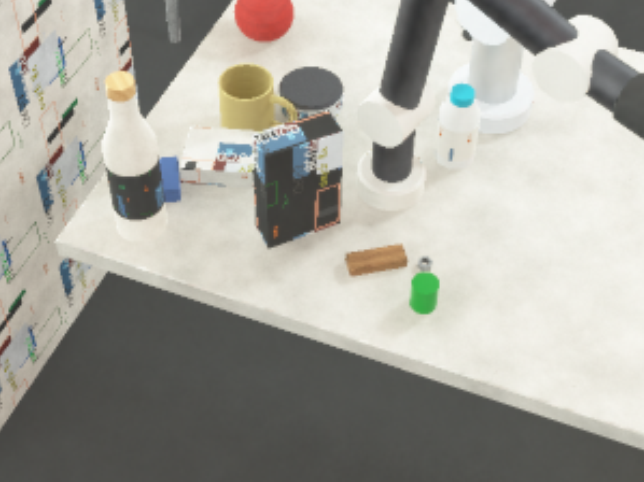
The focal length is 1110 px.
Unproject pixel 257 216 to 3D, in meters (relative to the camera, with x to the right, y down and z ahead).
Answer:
(-0.076, -0.030, 1.322)

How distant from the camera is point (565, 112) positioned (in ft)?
4.850

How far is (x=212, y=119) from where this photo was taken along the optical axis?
1463 mm

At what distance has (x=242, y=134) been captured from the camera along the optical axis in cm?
140.5

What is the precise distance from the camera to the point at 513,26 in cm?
109.8

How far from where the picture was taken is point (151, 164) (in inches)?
49.04

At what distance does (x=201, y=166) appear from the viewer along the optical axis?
1.369 metres

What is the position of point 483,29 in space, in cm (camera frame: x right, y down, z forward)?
(19.7, -25.8, 133.3)

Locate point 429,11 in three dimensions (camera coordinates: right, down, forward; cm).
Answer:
(11.0, -23.5, 112.3)

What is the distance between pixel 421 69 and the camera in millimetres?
1198

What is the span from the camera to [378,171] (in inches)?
52.83

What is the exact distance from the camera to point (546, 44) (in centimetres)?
110.3
